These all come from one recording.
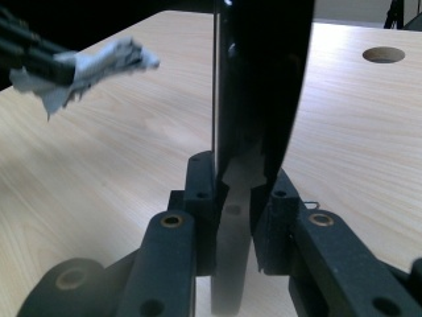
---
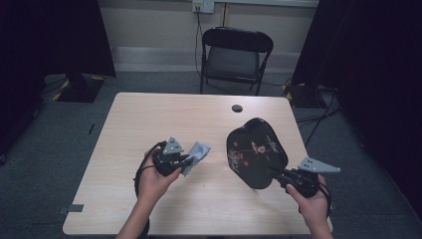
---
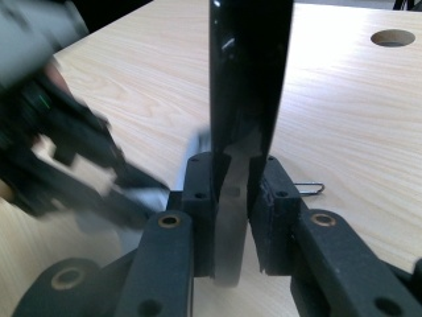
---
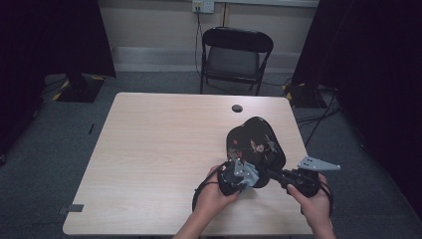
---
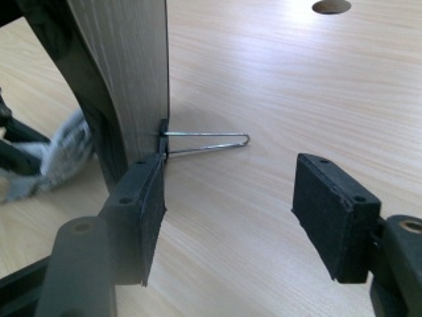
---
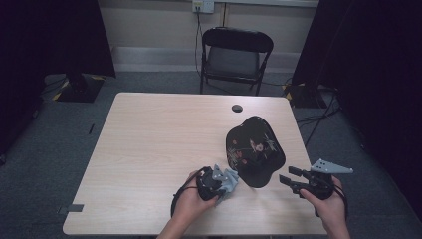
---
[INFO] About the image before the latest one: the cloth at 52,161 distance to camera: 21.9 cm
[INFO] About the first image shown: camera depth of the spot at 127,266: 6.6 cm
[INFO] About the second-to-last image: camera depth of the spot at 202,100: 29.8 cm
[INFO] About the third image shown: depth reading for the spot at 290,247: 8.1 cm
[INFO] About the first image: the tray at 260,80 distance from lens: 5.5 cm
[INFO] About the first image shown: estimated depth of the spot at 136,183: 29.0 cm
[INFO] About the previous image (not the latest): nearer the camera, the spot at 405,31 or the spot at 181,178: the spot at 181,178
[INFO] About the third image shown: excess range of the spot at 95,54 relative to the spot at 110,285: 46.6 cm
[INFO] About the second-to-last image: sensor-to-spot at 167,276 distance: 18.4 cm
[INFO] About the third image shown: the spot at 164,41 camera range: 50.5 cm
